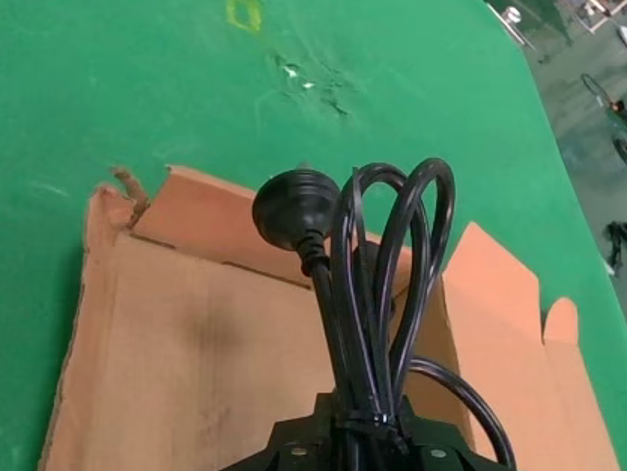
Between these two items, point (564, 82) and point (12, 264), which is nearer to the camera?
point (12, 264)

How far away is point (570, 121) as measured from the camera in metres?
3.099

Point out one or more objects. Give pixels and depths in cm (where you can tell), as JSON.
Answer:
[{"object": "cord", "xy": [357, 274]}, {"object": "box floor", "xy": [185, 396], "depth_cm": 28.5}]

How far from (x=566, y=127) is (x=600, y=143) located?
31.9 cm

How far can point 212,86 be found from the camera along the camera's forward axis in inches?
15.79

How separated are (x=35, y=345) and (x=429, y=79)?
46.4cm

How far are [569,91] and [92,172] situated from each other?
3.486 meters

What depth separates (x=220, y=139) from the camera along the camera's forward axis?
1.252 ft

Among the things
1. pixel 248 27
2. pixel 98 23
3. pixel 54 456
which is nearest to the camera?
pixel 54 456

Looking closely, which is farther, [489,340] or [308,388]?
[489,340]

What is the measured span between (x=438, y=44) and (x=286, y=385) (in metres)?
0.468

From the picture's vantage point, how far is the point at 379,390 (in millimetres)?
139

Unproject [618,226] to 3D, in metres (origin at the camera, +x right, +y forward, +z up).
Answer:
(1.427, 2.722, 0.042)

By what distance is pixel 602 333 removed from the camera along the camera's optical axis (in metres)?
0.548

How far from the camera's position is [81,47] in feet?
1.148

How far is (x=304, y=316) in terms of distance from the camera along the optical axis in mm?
350

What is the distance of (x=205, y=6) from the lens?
0.438 metres

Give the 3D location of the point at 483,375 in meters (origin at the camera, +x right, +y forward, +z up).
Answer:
(0.102, 0.355, -0.083)
